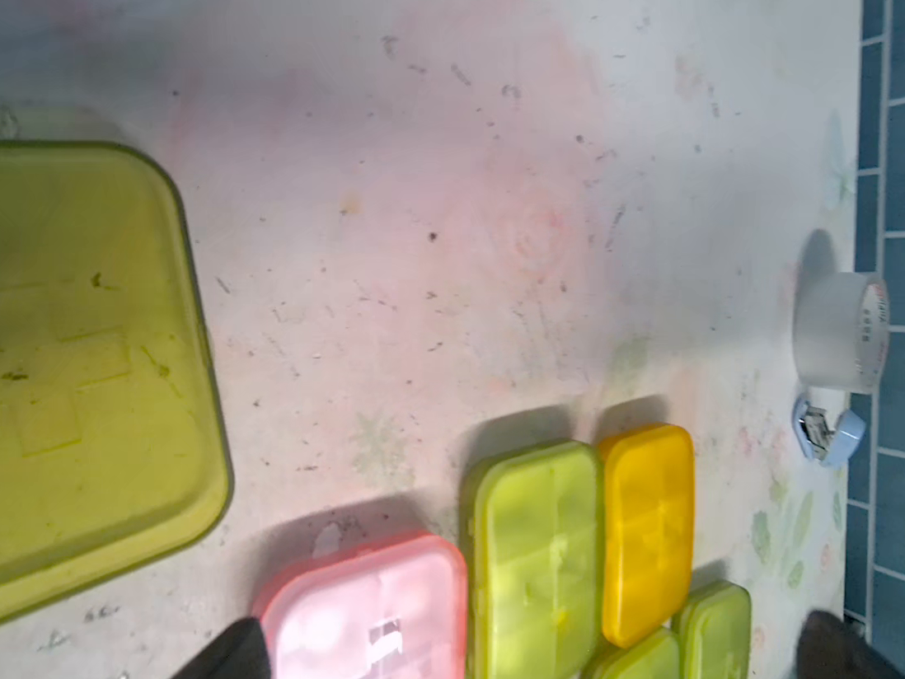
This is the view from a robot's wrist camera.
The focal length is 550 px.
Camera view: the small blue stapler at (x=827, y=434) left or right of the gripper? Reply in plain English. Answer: To center on the small blue stapler at (x=827, y=434), the arm must translate right.
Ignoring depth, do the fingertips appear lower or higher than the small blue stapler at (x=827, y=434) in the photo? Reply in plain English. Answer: The fingertips are lower in the photo.
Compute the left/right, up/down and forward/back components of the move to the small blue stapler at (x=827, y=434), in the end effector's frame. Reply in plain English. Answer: In the gripper's own frame, the offset from the fingertips to the small blue stapler at (x=827, y=434) is 24.9 cm right, 21.0 cm down and 30.7 cm forward.
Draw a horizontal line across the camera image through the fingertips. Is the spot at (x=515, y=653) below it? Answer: Yes.
